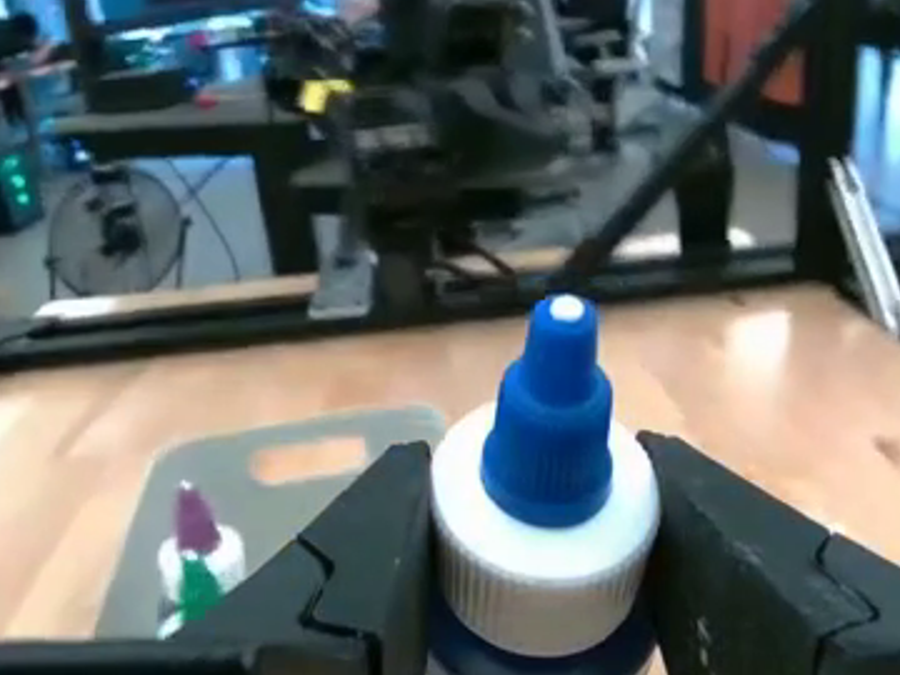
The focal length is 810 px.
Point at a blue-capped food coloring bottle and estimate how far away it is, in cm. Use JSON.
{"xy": [546, 488], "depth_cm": 8.2}
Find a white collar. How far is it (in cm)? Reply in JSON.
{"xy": [476, 556], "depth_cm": 8.4}
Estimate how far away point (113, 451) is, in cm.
55.1
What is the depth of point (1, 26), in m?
4.804
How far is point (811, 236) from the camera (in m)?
0.687
